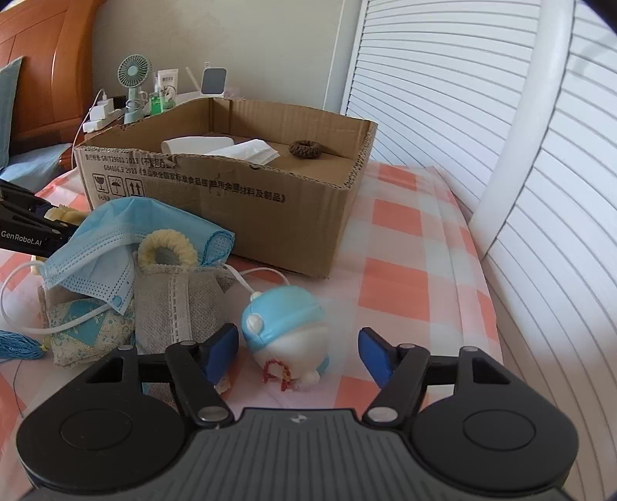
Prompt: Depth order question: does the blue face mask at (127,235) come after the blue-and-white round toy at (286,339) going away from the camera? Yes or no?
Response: yes

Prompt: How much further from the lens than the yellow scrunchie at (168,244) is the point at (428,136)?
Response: approximately 29.1 centimeters

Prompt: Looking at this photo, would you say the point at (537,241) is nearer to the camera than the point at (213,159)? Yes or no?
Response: no

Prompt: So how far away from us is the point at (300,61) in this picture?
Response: approximately 79.1 centimeters

